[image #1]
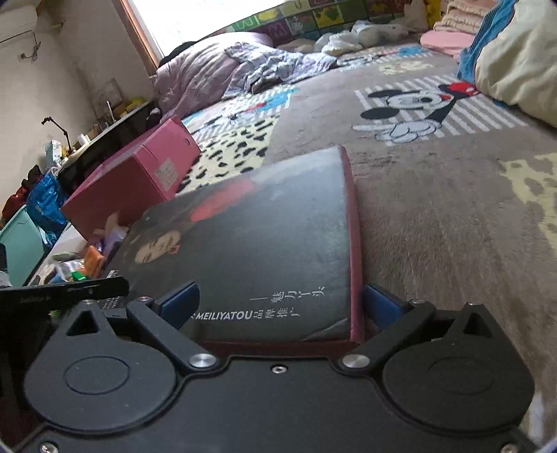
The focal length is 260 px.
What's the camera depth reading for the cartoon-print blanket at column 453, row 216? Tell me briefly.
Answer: 17.8 cm or so.
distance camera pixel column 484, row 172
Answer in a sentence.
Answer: It's roughly 19.3 cm from the lens.
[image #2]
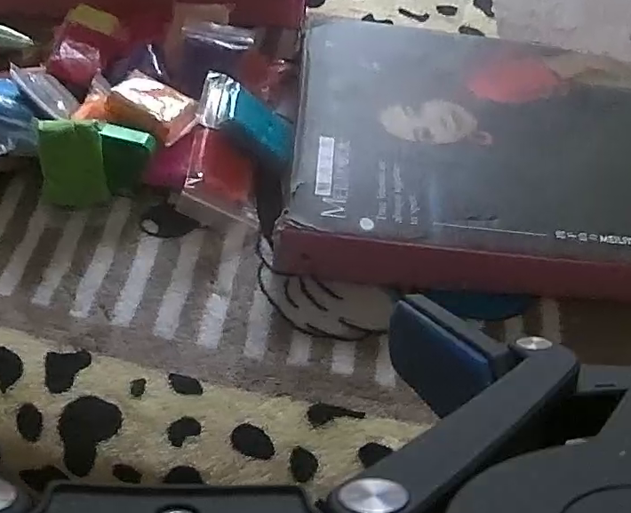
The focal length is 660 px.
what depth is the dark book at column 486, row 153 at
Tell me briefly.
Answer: Around 38.7 cm.
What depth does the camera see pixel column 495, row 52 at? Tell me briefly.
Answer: 45.1 cm.
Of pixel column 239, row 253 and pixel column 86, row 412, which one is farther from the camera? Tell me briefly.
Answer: pixel column 239, row 253
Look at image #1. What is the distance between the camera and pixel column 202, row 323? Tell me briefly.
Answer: 13.0 cm or so.
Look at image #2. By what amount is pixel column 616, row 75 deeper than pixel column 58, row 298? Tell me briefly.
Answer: 11.9 cm behind.
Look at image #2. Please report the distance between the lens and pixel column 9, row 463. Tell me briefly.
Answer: Close to 28.9 cm.
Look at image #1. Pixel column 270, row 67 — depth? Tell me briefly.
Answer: About 94.9 cm.
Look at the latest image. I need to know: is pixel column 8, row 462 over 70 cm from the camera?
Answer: no
